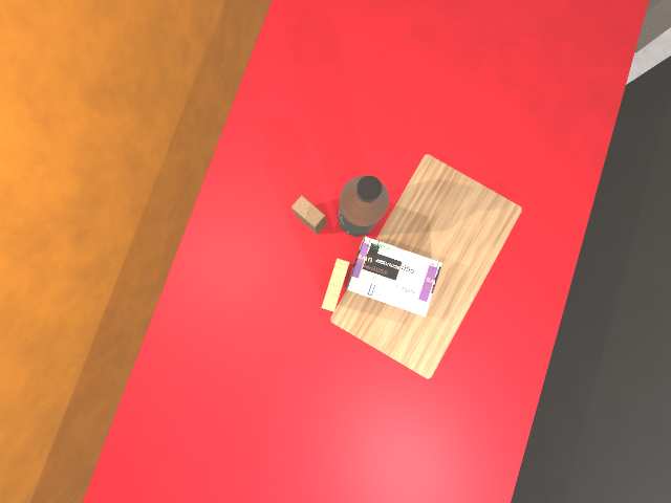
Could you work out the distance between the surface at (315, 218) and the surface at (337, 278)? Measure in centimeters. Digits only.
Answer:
11
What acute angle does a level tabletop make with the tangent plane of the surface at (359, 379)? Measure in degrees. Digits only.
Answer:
0
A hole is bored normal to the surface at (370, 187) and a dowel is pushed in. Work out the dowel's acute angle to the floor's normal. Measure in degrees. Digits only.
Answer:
0
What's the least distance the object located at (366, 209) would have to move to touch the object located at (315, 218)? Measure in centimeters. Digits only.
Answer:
2
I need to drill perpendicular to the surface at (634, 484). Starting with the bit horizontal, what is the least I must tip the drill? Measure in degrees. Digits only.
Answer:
0
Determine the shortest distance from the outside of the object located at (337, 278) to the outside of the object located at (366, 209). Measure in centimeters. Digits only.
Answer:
5
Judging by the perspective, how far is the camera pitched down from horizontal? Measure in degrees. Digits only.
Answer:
85
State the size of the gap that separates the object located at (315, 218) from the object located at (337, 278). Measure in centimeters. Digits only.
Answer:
6
